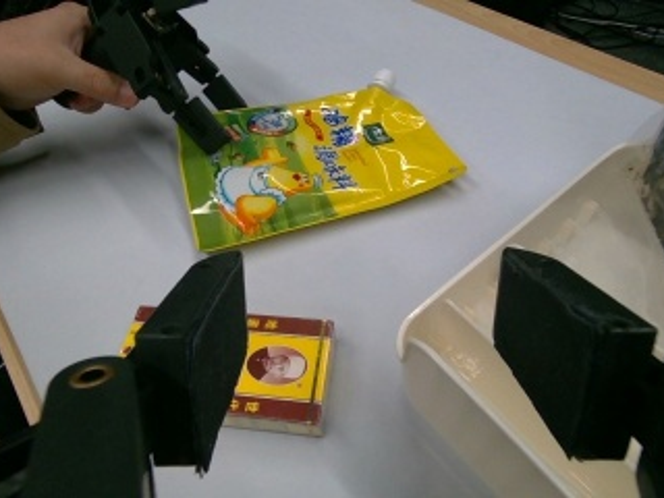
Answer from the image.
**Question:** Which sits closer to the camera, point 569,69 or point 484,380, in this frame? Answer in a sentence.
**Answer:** Checking point 569,69 against point 484,380, the one with less depth is point 484,380.

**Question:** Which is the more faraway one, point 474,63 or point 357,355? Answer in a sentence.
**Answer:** Of point 474,63 and point 357,355, the one farther from the camera is point 474,63.

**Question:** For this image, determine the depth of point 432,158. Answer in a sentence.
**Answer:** The camera depth at point 432,158 is 34.4 centimeters.

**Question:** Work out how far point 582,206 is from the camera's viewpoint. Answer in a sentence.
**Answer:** Relative to the camera, point 582,206 sits at a depth of 29.4 centimeters.

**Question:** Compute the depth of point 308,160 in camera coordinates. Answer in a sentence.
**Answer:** Point 308,160 lies at roughly 35.2 centimeters from the camera.

